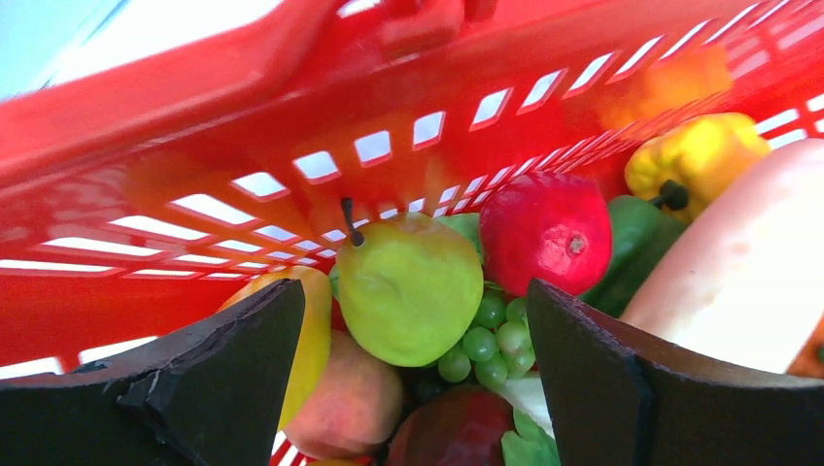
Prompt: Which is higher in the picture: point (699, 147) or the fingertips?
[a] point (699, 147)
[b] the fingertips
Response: [a]

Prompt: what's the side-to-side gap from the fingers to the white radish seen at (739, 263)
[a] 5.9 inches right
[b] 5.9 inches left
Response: [a]

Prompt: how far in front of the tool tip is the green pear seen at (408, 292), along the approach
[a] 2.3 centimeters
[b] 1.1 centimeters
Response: [b]

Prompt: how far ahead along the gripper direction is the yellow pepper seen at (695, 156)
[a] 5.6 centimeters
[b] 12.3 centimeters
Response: [b]

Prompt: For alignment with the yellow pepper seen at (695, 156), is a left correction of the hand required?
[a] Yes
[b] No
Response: [b]

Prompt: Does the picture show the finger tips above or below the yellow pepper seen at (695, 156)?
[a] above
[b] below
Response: [b]

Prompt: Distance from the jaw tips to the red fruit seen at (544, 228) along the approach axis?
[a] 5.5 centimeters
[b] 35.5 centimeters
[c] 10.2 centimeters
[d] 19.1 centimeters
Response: [a]

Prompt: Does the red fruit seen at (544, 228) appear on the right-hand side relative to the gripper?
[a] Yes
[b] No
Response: [a]

